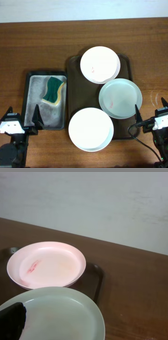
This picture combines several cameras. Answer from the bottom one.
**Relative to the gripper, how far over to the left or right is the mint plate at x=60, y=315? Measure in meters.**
left: 0.068

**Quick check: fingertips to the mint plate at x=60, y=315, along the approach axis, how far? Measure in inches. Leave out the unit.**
5.5

